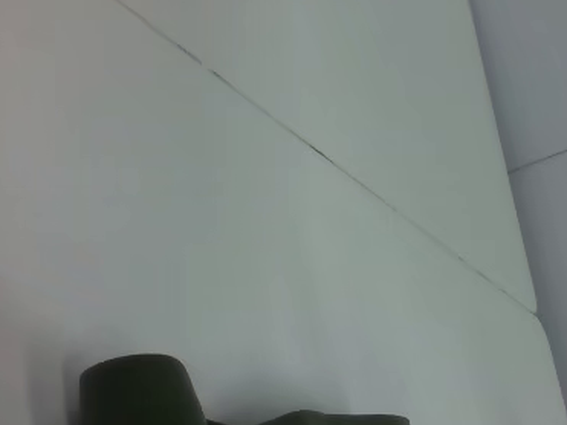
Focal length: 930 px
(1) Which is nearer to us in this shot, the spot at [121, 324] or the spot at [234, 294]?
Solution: the spot at [121, 324]
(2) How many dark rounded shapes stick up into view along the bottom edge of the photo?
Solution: Two dark shapes
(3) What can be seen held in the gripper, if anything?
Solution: Nothing visible
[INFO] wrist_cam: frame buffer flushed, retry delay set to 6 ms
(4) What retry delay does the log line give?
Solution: The retry delay is 6 ms.
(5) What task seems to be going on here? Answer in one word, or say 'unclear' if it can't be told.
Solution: Unclear
